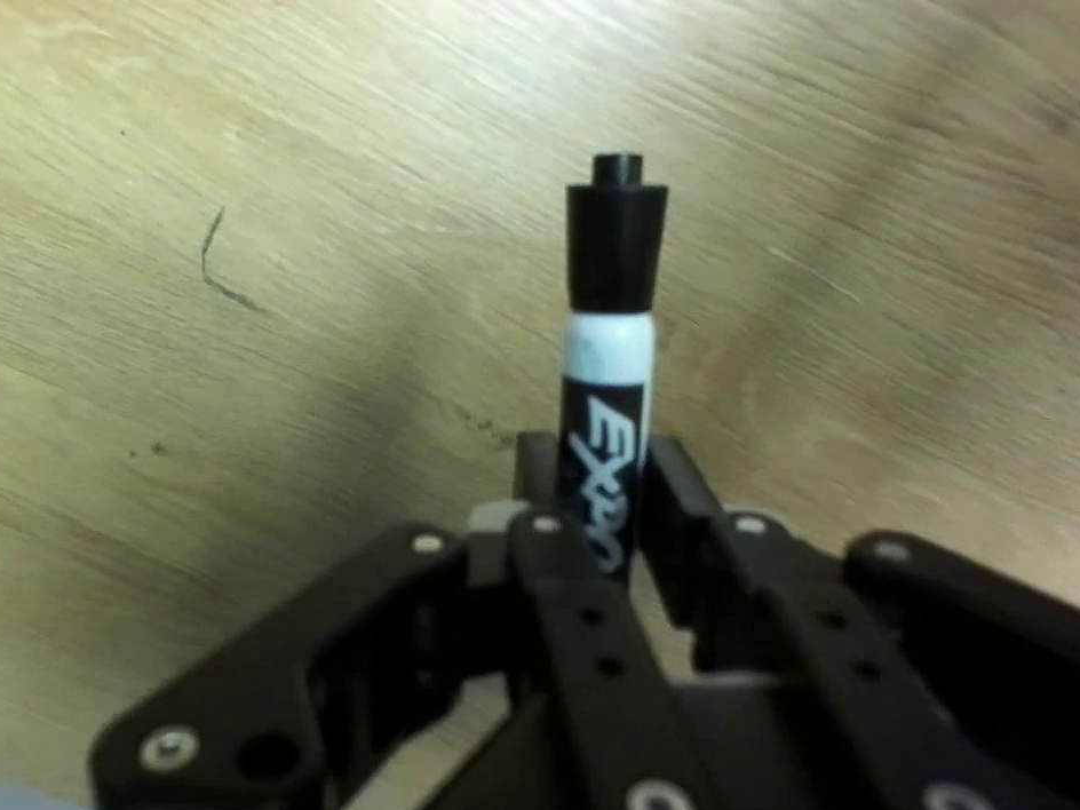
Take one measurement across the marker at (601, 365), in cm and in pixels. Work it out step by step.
Actual size ≈ 1.6 cm
Edges: (565, 363), (652, 370)
Apparent size = √((652 - 565)² + (370 - 363)²) = 87 px
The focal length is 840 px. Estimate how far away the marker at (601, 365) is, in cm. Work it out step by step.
Distance = focal length · actual size / apparent size = 840 · 1.6 / 87 = 15.4 cm
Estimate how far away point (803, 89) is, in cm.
28.2
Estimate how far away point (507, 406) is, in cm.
32.7
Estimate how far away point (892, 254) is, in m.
0.302
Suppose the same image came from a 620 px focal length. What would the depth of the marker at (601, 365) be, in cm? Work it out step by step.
Distance = focal length · actual size / apparent size = 620 · 1.6 / 87 = 11.4 cm
